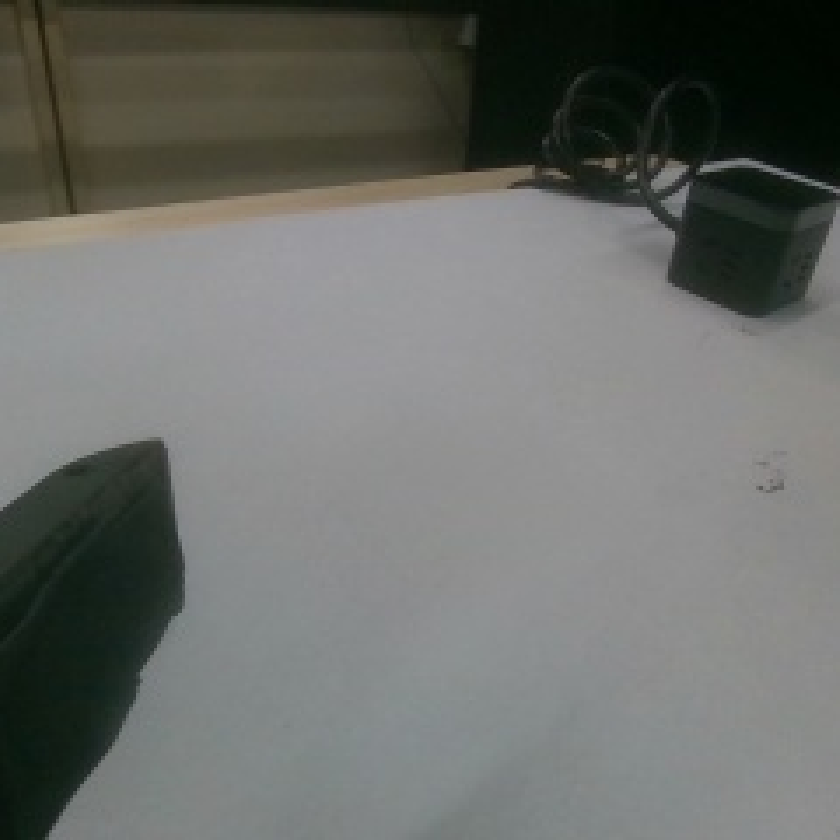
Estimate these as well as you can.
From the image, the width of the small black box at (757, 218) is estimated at 7.3 centimetres.
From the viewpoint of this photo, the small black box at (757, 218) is 36.4 centimetres away.
